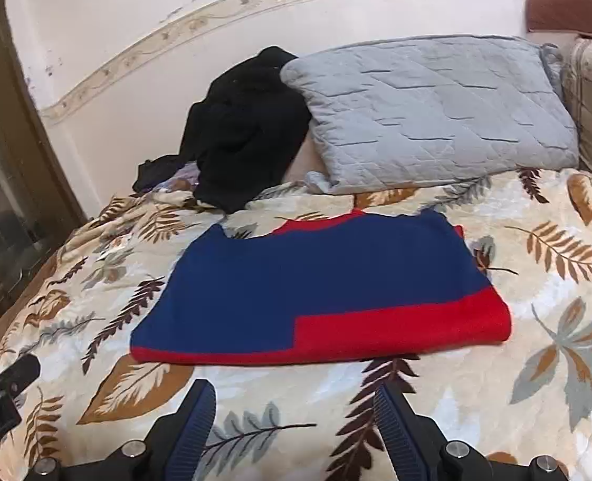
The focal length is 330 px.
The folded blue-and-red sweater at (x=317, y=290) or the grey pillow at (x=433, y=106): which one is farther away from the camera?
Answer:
the grey pillow
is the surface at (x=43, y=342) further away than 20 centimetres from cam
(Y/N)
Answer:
Y
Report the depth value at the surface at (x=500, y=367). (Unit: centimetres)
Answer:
roughly 23.0 centimetres
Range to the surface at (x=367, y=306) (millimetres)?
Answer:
roughly 306 millimetres
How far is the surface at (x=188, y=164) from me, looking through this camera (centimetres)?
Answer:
roughly 97.4 centimetres
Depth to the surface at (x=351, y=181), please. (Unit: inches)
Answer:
roughly 22.3 inches
